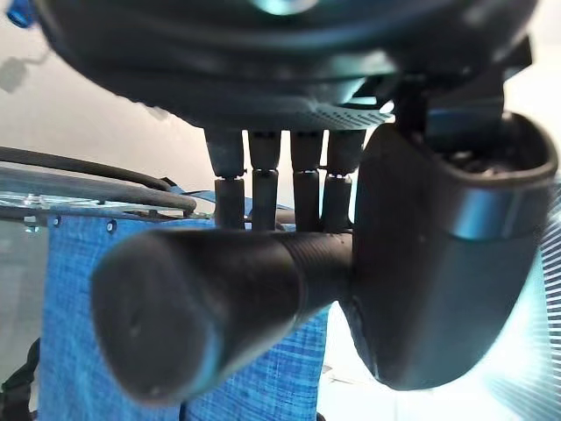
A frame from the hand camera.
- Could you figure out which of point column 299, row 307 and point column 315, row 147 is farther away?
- point column 315, row 147
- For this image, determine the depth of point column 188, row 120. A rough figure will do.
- 0.08m
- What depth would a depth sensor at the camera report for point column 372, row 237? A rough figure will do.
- 0.07m
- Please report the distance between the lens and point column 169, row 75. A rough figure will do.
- 0.05m
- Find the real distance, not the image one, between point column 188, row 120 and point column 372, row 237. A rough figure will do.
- 0.06m
